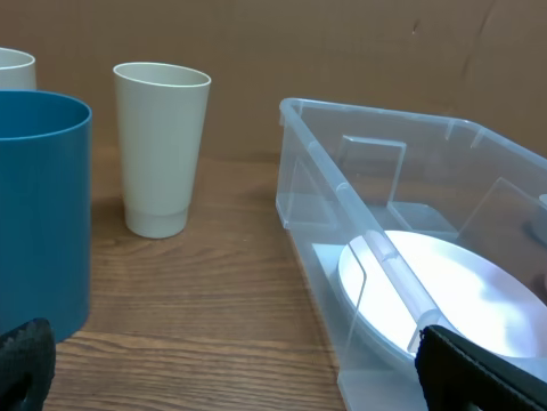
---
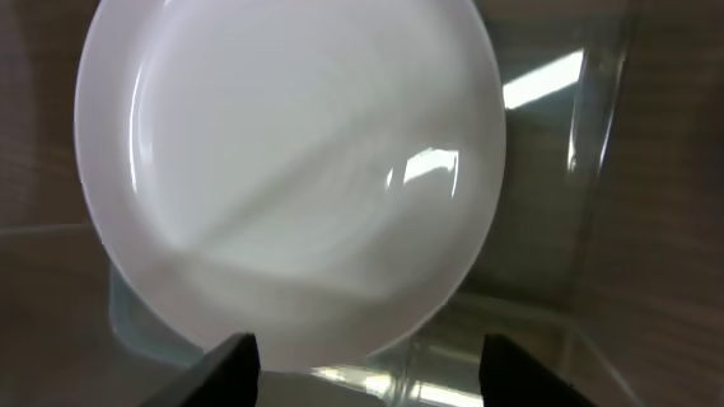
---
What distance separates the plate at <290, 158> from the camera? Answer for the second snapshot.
It's about 19 centimeters away.

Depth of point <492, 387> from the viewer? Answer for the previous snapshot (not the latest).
It's about 7 centimeters away.

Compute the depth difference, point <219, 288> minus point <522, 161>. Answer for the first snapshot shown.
Looks like -9 centimeters.

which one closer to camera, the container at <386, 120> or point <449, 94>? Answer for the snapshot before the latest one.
The container at <386, 120> sits closer.

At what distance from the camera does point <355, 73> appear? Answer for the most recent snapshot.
Its depth is about 18 centimeters.

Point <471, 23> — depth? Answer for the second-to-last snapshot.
55 centimeters or so.

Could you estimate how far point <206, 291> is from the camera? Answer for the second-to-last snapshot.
It's roughly 34 centimeters from the lens.

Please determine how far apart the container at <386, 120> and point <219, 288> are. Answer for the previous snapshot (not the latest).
Roughly 31 centimeters in a straight line.

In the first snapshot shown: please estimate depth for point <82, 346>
I'd estimate 26 centimeters.

